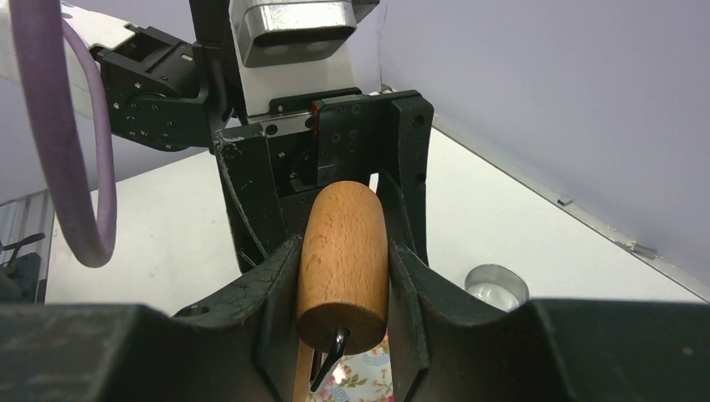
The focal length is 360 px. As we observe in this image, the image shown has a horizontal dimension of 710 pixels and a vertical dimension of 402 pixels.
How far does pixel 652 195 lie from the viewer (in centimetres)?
46.4

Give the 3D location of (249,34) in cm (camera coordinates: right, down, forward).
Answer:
(-4.0, -6.5, 14.2)

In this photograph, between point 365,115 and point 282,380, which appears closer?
point 282,380

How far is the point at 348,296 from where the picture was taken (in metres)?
0.10

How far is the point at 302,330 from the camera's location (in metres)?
0.11

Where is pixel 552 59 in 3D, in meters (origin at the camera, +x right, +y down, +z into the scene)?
(0.285, -0.202, 0.512)

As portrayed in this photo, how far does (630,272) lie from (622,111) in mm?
203

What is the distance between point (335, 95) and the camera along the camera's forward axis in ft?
0.61

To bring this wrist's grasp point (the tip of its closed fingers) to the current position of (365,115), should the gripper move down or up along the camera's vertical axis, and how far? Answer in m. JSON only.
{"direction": "up", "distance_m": 0.062}

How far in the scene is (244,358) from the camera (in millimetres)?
64

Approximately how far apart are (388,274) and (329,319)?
3.2cm

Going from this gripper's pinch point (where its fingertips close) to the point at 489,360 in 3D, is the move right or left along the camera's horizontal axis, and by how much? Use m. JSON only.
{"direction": "right", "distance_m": 0.021}

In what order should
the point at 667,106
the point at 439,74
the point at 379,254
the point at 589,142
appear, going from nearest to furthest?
the point at 379,254 < the point at 667,106 < the point at 589,142 < the point at 439,74

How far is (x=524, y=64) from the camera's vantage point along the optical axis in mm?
557

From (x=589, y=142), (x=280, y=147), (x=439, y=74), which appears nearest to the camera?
(x=280, y=147)

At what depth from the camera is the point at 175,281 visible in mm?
501

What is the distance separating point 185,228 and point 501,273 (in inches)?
18.63

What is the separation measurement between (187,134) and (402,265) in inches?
7.87

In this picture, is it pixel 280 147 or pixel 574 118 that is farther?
pixel 574 118

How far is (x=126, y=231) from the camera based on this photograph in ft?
1.93

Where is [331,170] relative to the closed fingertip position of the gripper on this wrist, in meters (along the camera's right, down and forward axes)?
(-0.008, -0.035, 0.049)

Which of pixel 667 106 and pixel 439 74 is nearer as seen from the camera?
pixel 667 106

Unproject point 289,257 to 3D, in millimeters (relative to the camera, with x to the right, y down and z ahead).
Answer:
(-20, 18, 117)

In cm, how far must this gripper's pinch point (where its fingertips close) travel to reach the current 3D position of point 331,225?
2.9

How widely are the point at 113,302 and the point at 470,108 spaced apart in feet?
2.20

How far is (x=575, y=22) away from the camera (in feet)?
1.51

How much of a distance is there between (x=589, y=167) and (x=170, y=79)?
55.2cm
